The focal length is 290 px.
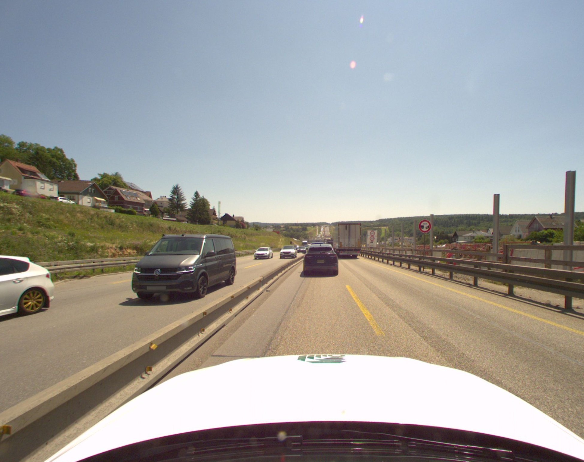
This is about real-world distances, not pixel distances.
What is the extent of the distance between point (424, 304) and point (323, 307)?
2581 mm

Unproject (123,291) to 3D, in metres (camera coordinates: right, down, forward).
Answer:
(-5.85, 2.12, 10.81)

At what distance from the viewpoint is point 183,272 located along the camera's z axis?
912 centimetres

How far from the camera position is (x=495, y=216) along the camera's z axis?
15.9 meters

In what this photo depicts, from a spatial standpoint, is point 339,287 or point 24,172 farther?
point 24,172

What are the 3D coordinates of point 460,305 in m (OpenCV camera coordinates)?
(4.21, 1.83, 6.83)

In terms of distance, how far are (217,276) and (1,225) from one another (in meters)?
27.7

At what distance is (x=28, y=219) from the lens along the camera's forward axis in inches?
1441

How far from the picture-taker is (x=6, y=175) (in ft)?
221

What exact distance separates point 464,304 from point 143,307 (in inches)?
320

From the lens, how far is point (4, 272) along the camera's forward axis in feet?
23.5

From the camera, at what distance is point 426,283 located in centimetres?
1058

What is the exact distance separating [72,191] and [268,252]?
230 ft

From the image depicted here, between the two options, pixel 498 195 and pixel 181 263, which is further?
pixel 498 195

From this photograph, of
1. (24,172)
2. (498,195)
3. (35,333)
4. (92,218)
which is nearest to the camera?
(35,333)

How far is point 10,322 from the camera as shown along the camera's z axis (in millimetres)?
6634

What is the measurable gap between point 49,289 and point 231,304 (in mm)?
4859

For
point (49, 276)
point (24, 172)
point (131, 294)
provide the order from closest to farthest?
point (49, 276) → point (131, 294) → point (24, 172)

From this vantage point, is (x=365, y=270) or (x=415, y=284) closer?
(x=415, y=284)

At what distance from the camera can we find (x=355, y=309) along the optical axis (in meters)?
6.70

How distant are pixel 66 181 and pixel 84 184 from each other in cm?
545

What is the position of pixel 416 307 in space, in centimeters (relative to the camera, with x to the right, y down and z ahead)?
(300, 182, 666)

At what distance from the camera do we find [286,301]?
792cm
